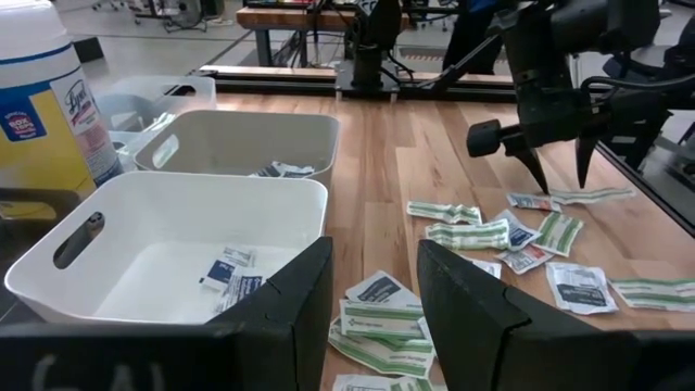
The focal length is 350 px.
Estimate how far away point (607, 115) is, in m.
0.364
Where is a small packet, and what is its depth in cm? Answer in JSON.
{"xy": [582, 297], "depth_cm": 30.7}
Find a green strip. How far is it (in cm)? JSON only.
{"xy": [384, 367], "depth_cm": 25.0}
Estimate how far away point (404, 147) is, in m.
0.535
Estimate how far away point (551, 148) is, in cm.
54.3
